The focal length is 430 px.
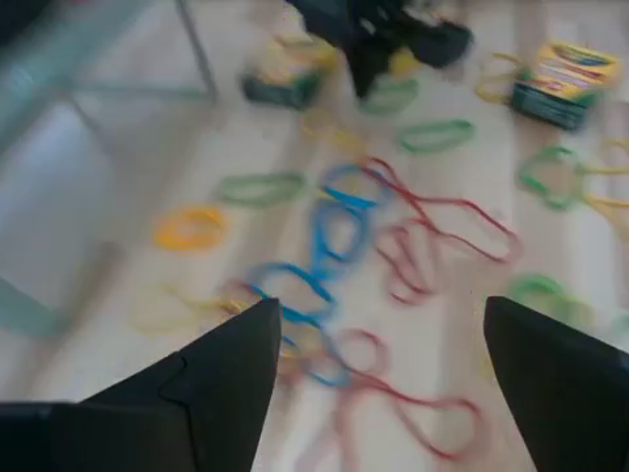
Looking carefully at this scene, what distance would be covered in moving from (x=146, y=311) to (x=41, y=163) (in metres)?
0.237

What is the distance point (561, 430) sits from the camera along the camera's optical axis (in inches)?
2.83

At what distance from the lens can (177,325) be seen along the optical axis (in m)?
0.314

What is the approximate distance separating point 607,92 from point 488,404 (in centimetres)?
35.1

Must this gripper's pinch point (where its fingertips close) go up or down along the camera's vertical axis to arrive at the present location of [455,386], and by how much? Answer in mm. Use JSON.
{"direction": "down", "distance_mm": 74}

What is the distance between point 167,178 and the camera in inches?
16.25

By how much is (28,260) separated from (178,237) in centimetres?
12.8

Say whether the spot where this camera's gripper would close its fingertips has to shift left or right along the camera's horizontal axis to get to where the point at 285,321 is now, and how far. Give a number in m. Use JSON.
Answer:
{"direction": "left", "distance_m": 0.039}

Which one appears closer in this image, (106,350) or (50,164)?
(106,350)

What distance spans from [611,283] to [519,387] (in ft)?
0.853

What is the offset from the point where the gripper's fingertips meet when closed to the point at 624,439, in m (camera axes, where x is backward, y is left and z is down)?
(0.051, -0.026, 0.009)

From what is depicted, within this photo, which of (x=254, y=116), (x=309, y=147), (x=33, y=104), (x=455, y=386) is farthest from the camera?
(x=254, y=116)

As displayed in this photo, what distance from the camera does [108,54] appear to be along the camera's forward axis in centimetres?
57.6

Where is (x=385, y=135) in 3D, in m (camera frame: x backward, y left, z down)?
(-0.409, -0.070, -0.097)

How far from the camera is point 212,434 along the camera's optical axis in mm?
67

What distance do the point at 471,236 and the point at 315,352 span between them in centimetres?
15.0

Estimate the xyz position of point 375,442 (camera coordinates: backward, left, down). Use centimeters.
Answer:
(-24.7, -3.6, 12.2)

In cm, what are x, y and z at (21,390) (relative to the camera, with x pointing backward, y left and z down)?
(-30.1, 19.8, 10.5)

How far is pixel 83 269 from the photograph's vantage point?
359 millimetres

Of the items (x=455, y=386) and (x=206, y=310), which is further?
(x=206, y=310)

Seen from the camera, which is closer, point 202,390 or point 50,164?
point 202,390

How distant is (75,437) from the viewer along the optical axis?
1.52 inches

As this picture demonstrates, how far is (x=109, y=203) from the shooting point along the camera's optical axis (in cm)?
40.3

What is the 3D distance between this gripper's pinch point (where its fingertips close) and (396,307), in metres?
0.196

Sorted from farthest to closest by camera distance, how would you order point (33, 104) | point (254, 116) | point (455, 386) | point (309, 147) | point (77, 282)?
point (254, 116), point (309, 147), point (77, 282), point (33, 104), point (455, 386)

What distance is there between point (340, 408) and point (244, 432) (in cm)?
19.7

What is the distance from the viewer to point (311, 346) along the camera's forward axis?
0.949 ft
